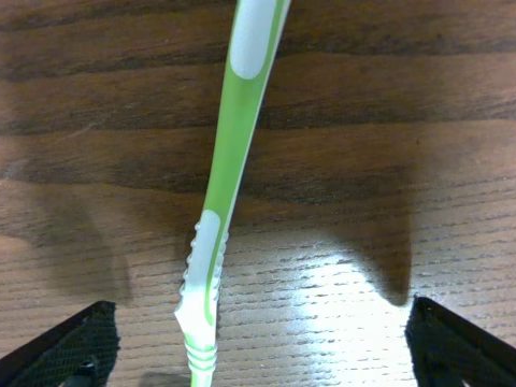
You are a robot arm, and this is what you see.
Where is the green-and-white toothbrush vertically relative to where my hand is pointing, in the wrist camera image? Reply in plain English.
I'd say 0.2 in up.

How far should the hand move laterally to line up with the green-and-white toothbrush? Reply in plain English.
Roughly 0.5 in left for the green-and-white toothbrush.

